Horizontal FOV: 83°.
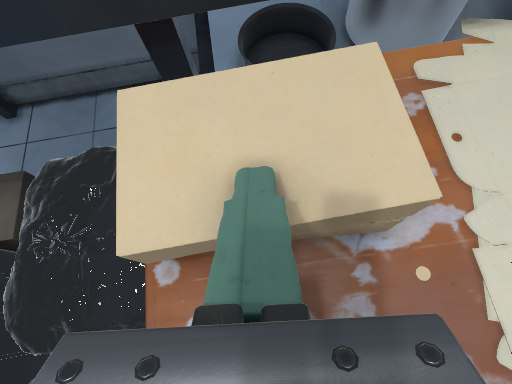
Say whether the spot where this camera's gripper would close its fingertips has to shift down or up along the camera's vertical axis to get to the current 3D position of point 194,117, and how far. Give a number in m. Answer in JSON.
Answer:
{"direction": "up", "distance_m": 0.043}

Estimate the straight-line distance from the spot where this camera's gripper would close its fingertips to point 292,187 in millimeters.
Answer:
22

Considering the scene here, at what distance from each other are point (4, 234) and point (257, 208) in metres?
0.856

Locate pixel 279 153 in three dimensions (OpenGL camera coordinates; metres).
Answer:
(0.015, 0.024, -0.180)

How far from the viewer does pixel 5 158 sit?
1032mm

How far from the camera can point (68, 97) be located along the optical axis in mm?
1114

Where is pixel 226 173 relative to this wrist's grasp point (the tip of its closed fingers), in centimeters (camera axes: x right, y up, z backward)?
(-1.8, 0.4, -1.0)

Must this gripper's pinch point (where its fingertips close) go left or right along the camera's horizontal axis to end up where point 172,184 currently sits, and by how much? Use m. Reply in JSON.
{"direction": "left", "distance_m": 0.052}

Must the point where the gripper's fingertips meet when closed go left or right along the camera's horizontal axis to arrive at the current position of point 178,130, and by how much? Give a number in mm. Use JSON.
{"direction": "left", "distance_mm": 52}

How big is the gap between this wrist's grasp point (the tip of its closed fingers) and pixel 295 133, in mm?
43

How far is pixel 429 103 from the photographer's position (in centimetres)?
28.6

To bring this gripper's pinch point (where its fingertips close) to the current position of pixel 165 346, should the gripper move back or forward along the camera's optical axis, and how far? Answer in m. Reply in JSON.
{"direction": "back", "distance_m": 0.110}

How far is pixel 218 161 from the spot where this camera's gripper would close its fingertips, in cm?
3.0

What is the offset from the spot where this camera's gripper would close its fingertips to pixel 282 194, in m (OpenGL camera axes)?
(0.016, -0.008, -0.002)

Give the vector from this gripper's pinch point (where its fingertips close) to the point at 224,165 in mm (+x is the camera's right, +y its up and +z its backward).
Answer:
(-20, 10, -12)

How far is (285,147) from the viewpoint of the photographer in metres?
0.181

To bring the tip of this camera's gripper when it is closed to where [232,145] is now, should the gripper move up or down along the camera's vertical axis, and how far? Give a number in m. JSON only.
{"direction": "up", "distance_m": 0.023}

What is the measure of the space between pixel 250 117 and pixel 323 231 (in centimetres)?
10.1

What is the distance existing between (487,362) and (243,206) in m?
0.223

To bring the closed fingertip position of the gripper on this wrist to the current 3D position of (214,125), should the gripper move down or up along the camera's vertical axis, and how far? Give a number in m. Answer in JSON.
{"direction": "up", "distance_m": 0.037}
